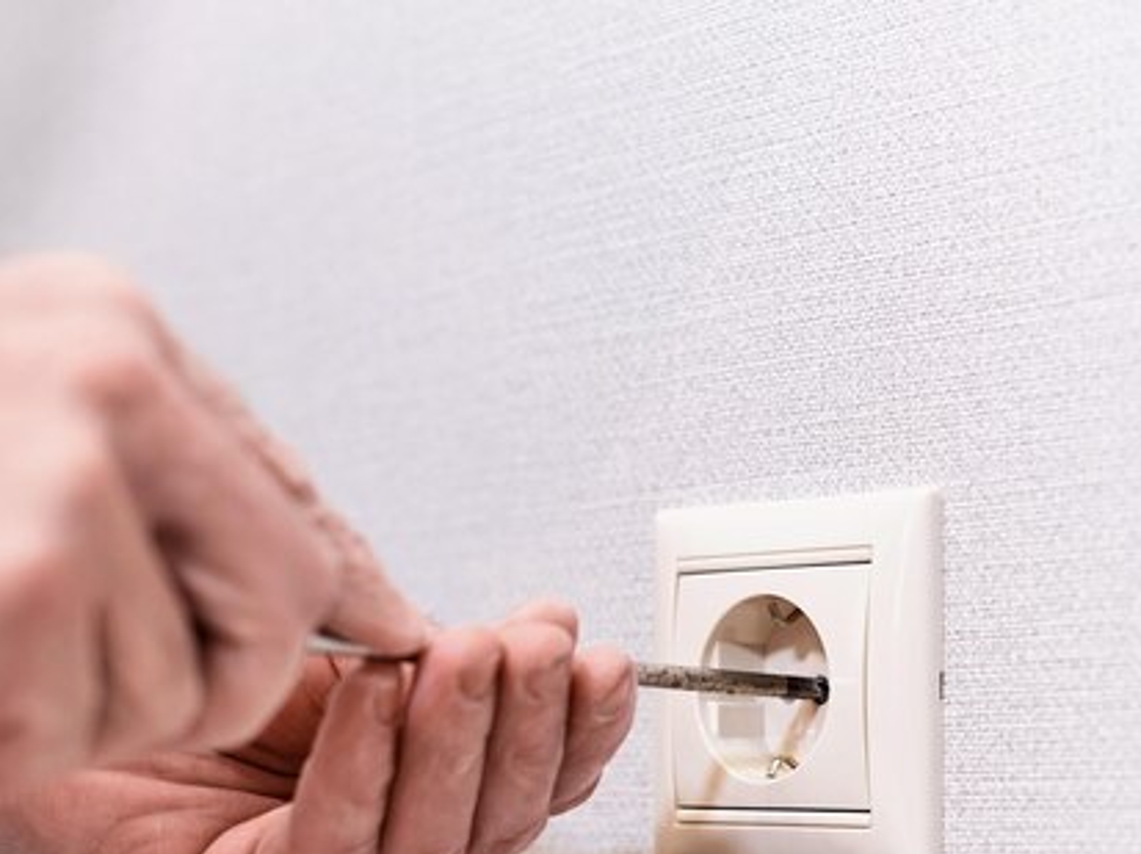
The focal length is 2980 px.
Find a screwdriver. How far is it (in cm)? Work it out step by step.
Position in the image: (642, 672)
Opposite edges: (305, 645), (830, 689)
Size in pixels = √((830 - 305)² + (689 - 645)²) = 527 px
Actual size ≈ 11.0 cm
Depth = focal length × actual size / size in pixels = 2980 × 11.0 / 527 = 62.2 cm
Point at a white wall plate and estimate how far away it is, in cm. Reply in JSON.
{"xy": [802, 747], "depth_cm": 63.8}
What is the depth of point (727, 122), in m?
0.674
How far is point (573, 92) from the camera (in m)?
0.713
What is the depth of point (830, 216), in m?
0.649
